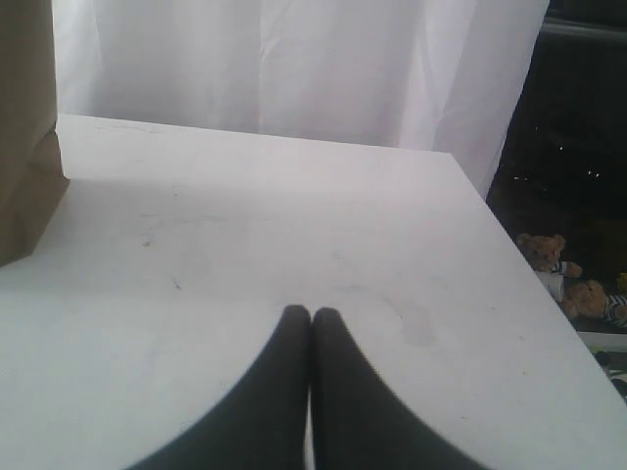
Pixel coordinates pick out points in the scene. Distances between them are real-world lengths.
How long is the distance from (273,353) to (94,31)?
0.743m

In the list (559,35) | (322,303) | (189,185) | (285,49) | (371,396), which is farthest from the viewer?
(559,35)

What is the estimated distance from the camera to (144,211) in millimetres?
506

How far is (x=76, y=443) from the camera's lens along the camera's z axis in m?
0.276

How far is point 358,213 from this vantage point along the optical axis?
547 mm

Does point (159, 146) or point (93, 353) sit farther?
point (159, 146)

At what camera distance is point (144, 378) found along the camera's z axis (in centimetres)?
32.0

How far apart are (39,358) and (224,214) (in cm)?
23.1

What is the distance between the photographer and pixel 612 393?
34.6 cm

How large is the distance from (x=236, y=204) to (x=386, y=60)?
1.237 feet

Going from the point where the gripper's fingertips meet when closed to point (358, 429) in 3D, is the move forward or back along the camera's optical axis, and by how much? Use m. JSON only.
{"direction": "back", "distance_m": 0.051}

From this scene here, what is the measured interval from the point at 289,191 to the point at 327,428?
0.513 metres

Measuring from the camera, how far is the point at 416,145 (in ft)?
2.638

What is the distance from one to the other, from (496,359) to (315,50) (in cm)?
54.2

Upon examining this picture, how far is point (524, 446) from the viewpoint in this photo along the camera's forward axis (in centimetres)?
30.1

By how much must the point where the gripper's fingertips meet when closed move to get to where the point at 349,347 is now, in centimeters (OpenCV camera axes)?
(0.8, -0.5, -2.4)

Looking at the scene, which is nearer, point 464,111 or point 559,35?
point 464,111

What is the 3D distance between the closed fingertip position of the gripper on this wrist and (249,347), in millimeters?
246

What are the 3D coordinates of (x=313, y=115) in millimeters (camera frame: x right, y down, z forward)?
(3, -162, 796)

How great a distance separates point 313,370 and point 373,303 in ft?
1.058

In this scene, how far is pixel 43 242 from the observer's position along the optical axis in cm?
44.0

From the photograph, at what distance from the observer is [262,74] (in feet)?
2.484

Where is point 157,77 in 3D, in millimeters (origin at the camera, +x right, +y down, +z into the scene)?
(-237, -208, 745)

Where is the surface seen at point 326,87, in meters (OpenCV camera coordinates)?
(0.024, -0.202, 0.776)

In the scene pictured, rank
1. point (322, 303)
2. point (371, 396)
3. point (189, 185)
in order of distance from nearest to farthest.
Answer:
point (371, 396) < point (322, 303) < point (189, 185)

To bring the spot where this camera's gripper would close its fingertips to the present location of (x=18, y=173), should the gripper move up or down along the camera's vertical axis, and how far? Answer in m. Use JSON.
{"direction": "up", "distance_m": 0.064}

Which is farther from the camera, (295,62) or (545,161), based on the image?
(545,161)
